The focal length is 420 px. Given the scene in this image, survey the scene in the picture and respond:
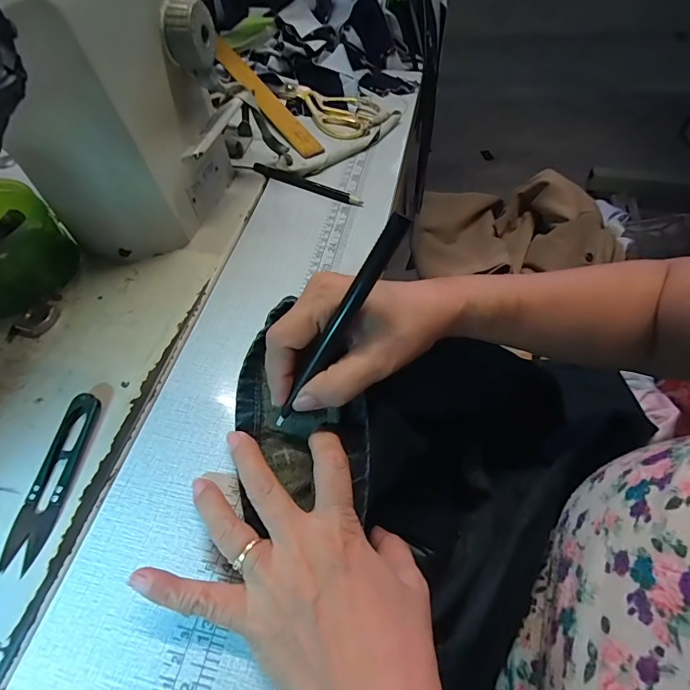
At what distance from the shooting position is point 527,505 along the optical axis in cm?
30.7

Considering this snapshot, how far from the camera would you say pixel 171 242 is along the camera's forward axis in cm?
35.9

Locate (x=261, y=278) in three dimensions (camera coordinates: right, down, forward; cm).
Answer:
(-6.9, -5.5, 34.4)

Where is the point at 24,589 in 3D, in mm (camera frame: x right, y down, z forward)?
(-168, 127, 217)

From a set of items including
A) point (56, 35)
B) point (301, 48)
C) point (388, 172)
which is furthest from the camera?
point (301, 48)

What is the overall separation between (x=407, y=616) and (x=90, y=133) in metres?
0.33

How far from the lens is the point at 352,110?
1.582 feet

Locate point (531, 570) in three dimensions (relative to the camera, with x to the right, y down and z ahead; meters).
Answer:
(0.147, 0.179, 0.334)

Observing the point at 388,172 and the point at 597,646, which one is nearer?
the point at 597,646

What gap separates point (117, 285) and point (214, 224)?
0.330ft

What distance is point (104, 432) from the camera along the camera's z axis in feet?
0.87

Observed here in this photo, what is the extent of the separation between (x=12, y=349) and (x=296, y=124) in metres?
0.35

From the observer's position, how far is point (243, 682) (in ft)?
0.63

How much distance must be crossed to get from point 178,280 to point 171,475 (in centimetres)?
16.4

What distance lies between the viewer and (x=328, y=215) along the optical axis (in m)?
0.39

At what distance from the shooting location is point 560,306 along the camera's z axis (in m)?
0.29

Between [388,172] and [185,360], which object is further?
[388,172]

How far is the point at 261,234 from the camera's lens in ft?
1.23

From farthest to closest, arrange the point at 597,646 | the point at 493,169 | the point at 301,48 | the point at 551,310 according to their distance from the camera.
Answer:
the point at 493,169
the point at 301,48
the point at 551,310
the point at 597,646

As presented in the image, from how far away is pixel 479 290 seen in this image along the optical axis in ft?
0.87

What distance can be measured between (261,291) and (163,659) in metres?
0.24

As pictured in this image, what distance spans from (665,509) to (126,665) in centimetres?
26.5
